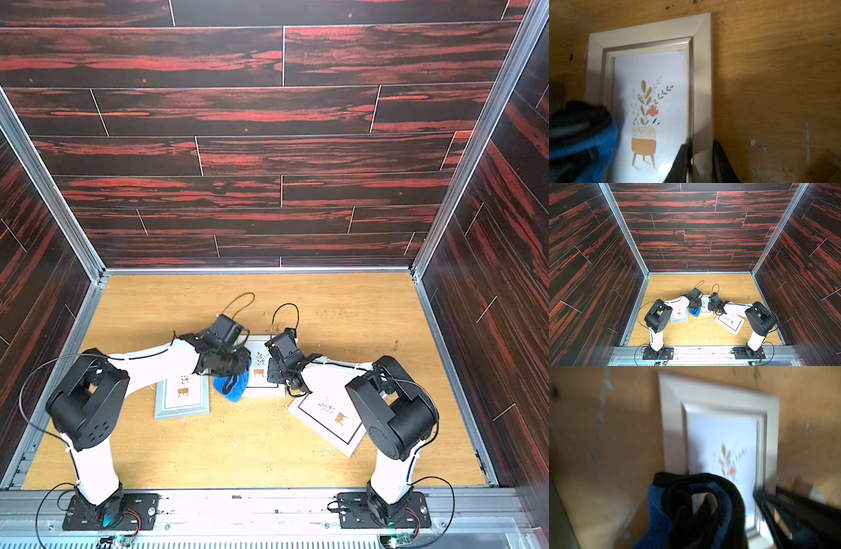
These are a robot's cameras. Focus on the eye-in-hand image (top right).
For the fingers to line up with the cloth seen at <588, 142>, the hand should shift 8.7 cm to the left.
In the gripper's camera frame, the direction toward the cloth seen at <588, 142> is up.
